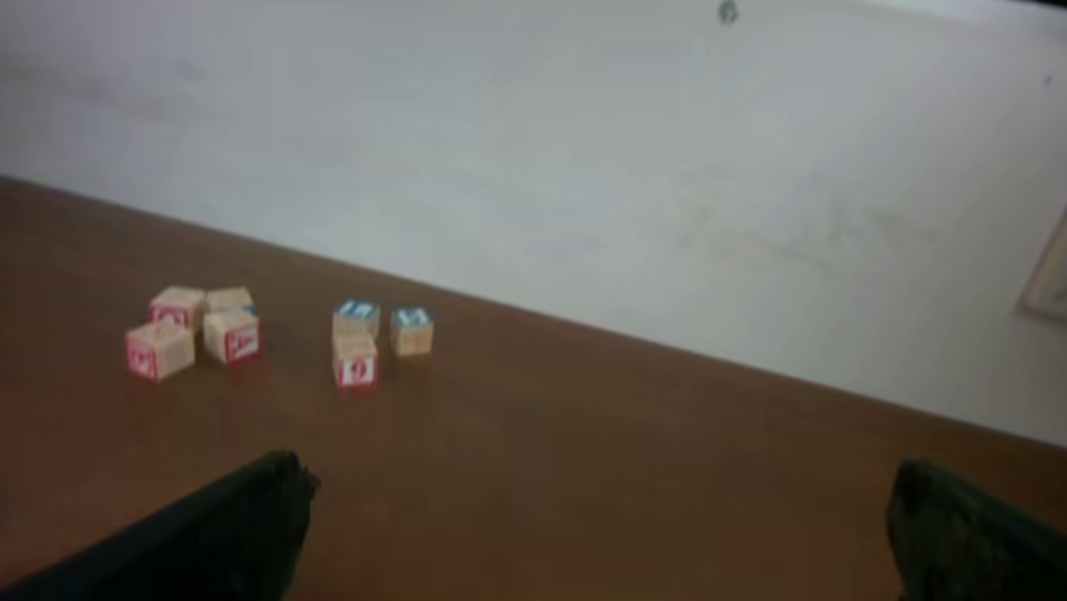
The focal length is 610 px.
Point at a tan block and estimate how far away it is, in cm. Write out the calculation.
Pixel: (160, 346)
Edges: (156, 324), (164, 378)
Apparent span = √((164 − 156)² + (378 − 324)²) = 55 px
Real span ≈ 4.1 cm
Depth = focal length × real span ÷ apparent span = 610 × 4.1 ÷ 55 = 45.5 cm
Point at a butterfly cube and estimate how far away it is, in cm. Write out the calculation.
Pixel: (177, 307)
Edges: (152, 299), (201, 313)
Apparent span = √((201 − 152)² + (313 − 299)²) = 51 px
Real span ≈ 3.9 cm
Depth = focal length × real span ÷ apparent span = 610 × 3.9 ÷ 51 = 46.6 cm
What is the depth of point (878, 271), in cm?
59.9
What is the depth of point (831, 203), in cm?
58.3
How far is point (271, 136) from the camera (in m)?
0.651
